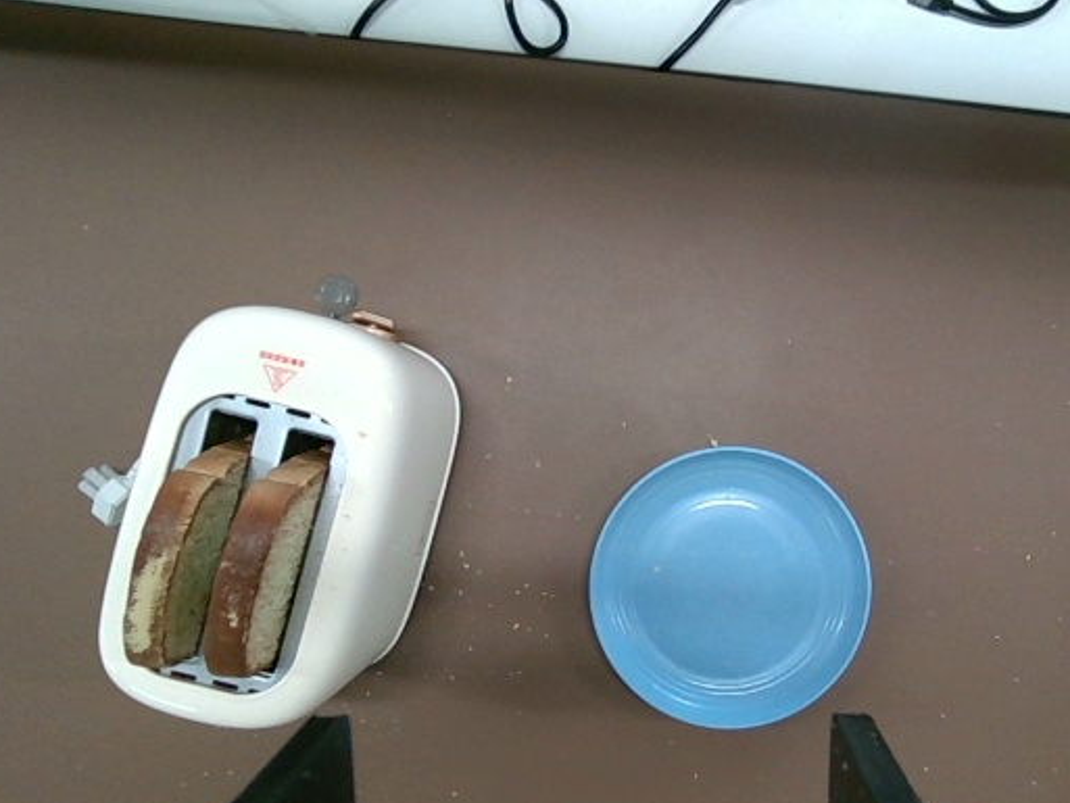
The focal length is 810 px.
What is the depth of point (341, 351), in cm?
42.1
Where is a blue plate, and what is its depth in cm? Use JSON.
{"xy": [728, 562], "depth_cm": 58.2}
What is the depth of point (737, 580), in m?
0.58
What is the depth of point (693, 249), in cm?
59.5
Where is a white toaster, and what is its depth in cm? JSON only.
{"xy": [288, 380], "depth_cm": 41.8}
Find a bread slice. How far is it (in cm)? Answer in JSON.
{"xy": [274, 520], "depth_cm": 37.2}
